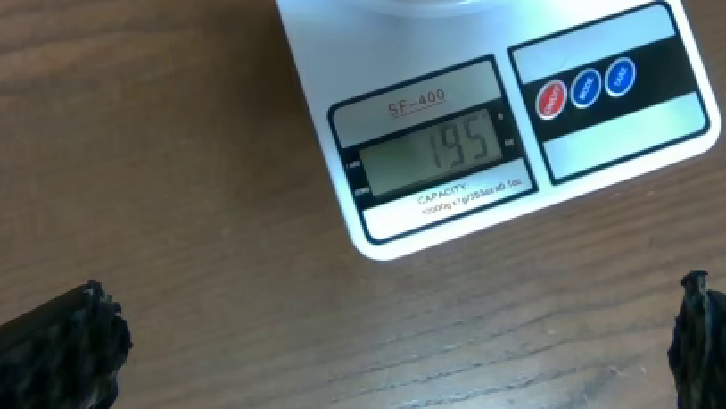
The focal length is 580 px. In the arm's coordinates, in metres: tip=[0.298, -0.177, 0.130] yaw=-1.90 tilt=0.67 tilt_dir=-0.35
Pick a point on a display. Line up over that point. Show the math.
Display: at (453, 145)
Going straight down, the gripper lands at: (391, 277)
Offset right in the picture ~ 0.023 m
Offset up in the picture ~ 0.050 m
Picture right, in the arm's axes = (cos(yaw), sin(yaw)) = (cos(-1.90), sin(-1.90)) = (-0.323, -0.946)
Picture up, in the arm's axes = (-sin(yaw), cos(yaw)) = (0.946, -0.323)
Move = offset right * picture right + offset up * picture up = 0.023 * (-0.323, -0.946) + 0.050 * (0.946, -0.323) = (0.040, -0.038) m
New position = tip + move = (0.298, -0.177) + (0.040, -0.038) = (0.338, -0.215) m
Length of the move = sqrt(0.040**2 + (-0.038)**2) = 0.055 m
Lined up already (within 0.02 m)? 0.055 >= 0.02, so no
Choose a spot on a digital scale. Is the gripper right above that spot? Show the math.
Digital scale: at (512, 93)
Going straight down, the gripper lands at: (391, 277)
Offset right in the picture ~ 0.045 m
Offset up in the picture ~ 0.069 m
Picture right, in the arm's axes = (cos(yaw), sin(yaw)) = (cos(-1.90), sin(-1.90)) = (-0.323, -0.946)
Picture up, in the arm's axes = (-sin(yaw), cos(yaw)) = (0.946, -0.323)
Move = offset right * picture right + offset up * picture up = 0.045 * (-0.323, -0.946) + 0.069 * (0.946, -0.323) = (0.051, -0.065) m
New position = tip + move = (0.298, -0.177) + (0.051, -0.065) = (0.349, -0.242) m
Length of the move = sqrt(0.051**2 + (-0.065)**2) = 0.083 m
Lined up (within 0.02 m)? 0.083 >= 0.02, so no
